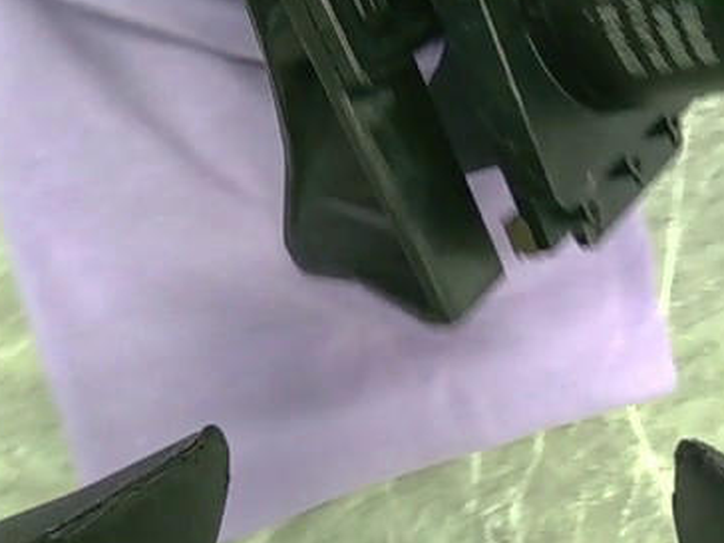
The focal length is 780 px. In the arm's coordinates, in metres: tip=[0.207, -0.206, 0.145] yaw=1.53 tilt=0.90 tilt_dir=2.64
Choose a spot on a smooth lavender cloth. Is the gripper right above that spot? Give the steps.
Smooth lavender cloth: pixel (120, 98)
Going straight down, the gripper lands at: (270, 376)
Error right in the picture ≈ -0.045 m
Error up in the picture ≈ 0.088 m
Picture right, in the arm's axes = (cos(yaw), sin(yaw)) = (cos(1.53), sin(1.53)) = (0.041, 0.999)
Picture up, in the arm's axes = (-sin(yaw), cos(yaw)) = (-0.999, 0.041)
Move = error right × picture right + error up × picture up = -0.045 × (0.041, 0.999) + 0.088 × (-0.999, 0.041) = (-0.090, -0.041) m
New position = tip + move = (0.207, -0.206) + (-0.090, -0.041) = (0.117, -0.247) m
Length of the move = √((-0.090)² + (-0.041)²) = 0.099 m
Lined up (within 0.02 m)? 0.099 ≥ 0.02, so no
